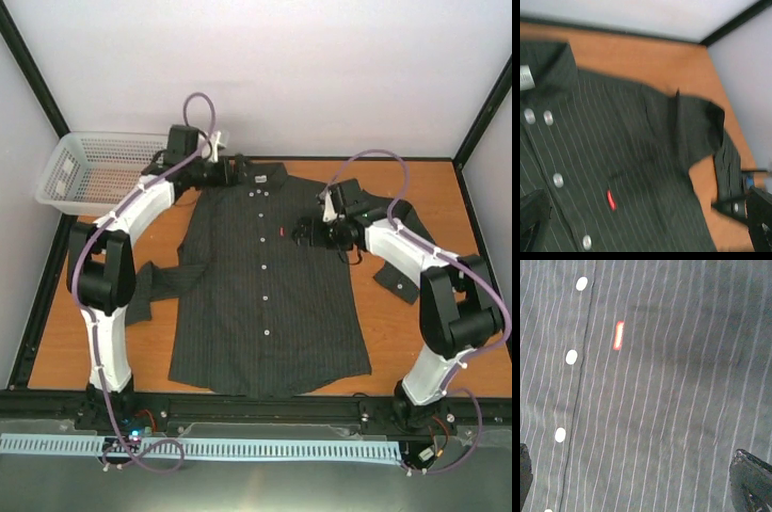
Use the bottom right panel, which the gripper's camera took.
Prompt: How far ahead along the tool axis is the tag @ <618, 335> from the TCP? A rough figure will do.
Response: About 13 cm.

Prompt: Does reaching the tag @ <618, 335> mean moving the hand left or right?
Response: The answer is left.

